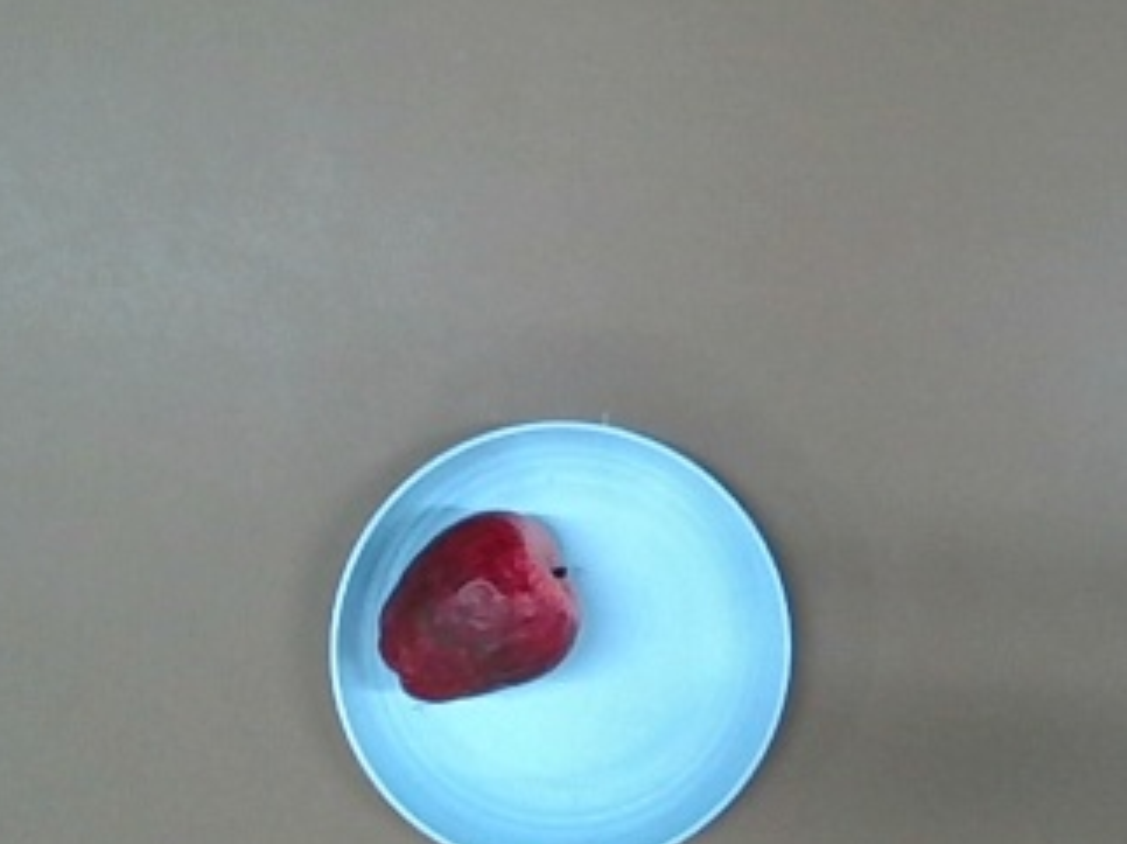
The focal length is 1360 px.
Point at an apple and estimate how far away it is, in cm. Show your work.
Position in the image: (481, 604)
Edges: (379, 650), (565, 570)
Size in pixels = √((565 − 379)² + (650 − 570)²) = 202 px
True size ≈ 8.2 cm
Depth = focal length × true size ÷ size in pixels = 1360 × 8.2 ÷ 202 = 55.2 cm
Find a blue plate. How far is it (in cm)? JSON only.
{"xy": [642, 726], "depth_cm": 60.4}
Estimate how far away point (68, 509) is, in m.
0.591
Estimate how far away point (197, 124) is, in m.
0.590
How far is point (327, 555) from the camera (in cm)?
60.1
